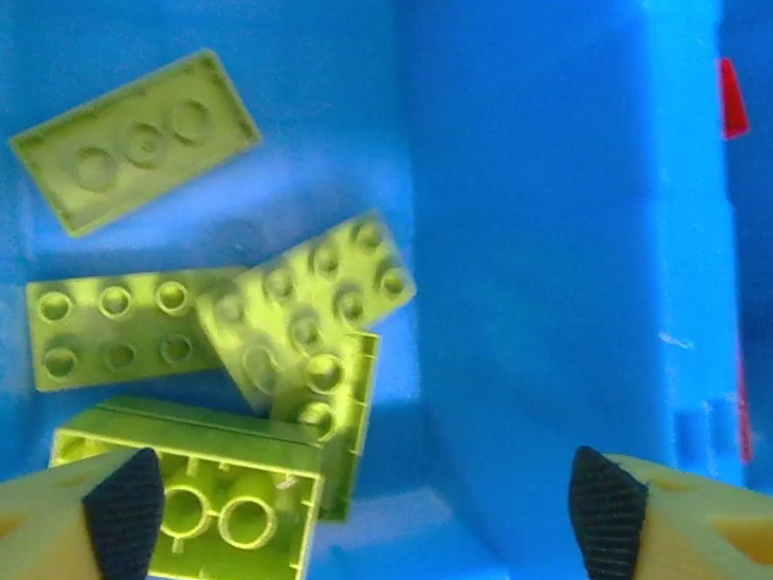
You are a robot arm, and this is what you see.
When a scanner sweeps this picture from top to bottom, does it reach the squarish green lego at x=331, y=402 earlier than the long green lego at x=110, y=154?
no

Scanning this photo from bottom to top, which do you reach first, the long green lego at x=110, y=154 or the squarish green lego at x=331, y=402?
the squarish green lego

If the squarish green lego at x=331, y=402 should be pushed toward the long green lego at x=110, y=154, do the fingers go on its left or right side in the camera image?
right

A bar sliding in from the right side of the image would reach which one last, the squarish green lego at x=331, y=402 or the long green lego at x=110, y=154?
the long green lego

